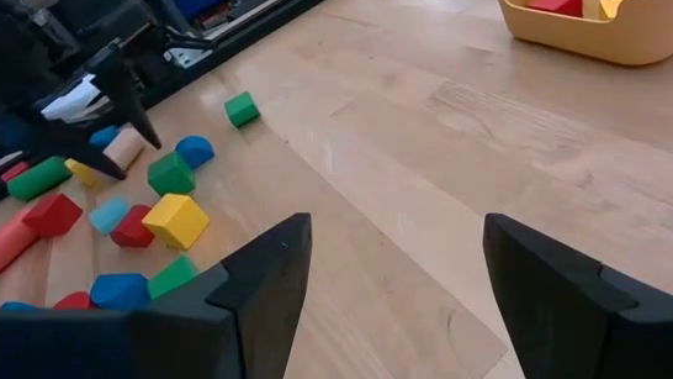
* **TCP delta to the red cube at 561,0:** 14.8 centimeters to the right, then 6.1 centimeters up, then 24.2 centimeters forward.
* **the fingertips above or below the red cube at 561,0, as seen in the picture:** Below.
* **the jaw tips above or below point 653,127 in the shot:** Below.
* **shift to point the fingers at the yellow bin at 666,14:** 17.7 centimeters to the right, then 5.3 centimeters up.
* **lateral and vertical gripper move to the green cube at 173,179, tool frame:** 17.4 centimeters to the left, then 8.5 centimeters down.
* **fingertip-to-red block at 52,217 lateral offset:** 31.0 centimeters to the left.
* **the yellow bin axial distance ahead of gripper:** 16.3 centimeters.
